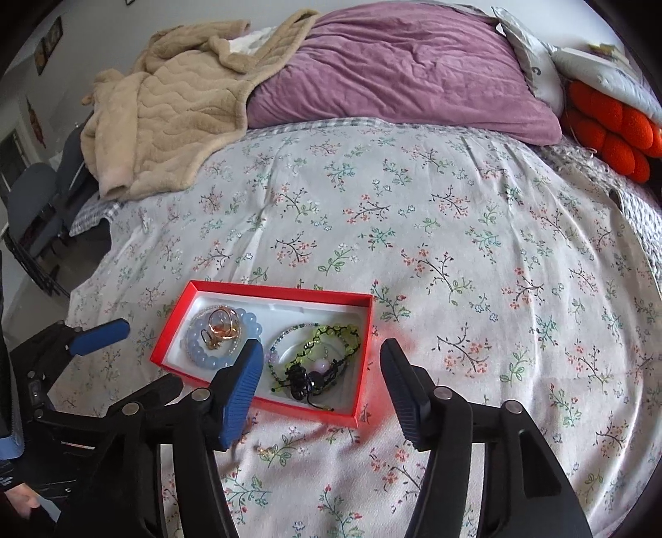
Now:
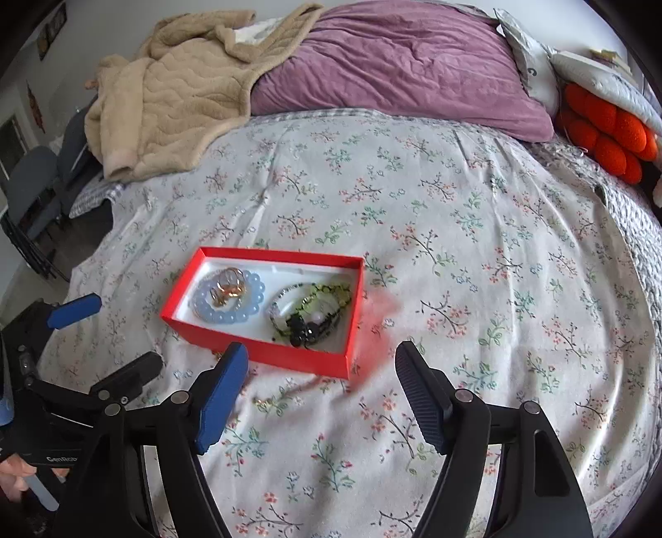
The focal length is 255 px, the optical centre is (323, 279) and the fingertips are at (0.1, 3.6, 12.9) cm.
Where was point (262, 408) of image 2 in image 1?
[264, 457]
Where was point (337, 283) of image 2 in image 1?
[343, 324]
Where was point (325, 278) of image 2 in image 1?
[330, 317]
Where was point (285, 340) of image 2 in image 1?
[286, 391]
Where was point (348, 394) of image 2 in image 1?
[357, 445]
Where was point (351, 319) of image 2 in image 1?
[361, 363]
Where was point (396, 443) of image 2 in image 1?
[409, 493]
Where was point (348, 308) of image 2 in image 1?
[356, 355]
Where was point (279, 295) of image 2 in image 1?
[278, 338]
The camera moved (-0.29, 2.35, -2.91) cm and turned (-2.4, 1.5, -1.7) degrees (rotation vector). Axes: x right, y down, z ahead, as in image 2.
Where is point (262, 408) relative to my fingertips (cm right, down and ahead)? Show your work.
Match in image 1: (264, 457)
Lens distortion: too large to triangulate
Depth ≈ 20.5 cm
Right of the camera ≈ -5.6 cm
Down from the camera ≈ 11.6 cm
From the fingertips = (right, down, depth) − fingertips = (-5.6, 11.6, 20.5) − (0.1, 3.6, 12.9) = (-5.7, 8.0, 7.6) cm
Between the fingers? no
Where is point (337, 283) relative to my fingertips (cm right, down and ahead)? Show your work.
Match in image 1: (343, 324)
Lens distortion: small
With the camera's turn undone = (343, 324) rotated by (2.4, -1.5, 1.7) degrees = (335, 313)
Disparity in y = 313 − 283 = 30 px
Pixels from centre = 313 − 279 = 34 px
Depth = (focal length × move down − pixels from centre × move ahead) ÷ disparity = (255 × 2.35 − 34 × (-2.91)) ÷ 30 = (599.25 − (-98.94)) ÷ 30 = 698.19 ÷ 30 = 23.3 cm
Right of the camera = (x − centre x) × depth ÷ focal length = (337 − 323) × 23.3 ÷ 255 = 1.3 cm
Down from the camera = (y − centre y) × depth ÷ focal length = (283 − 279) × 23.3 ÷ 255 = 0.4 cm
From the fingertips = (right, down, depth) − fingertips = (1.3, 0.4, 23.3) − (0.1, 3.6, 12.9) = (1.2, -3.2, 10.4) cm
Between the fingers? no
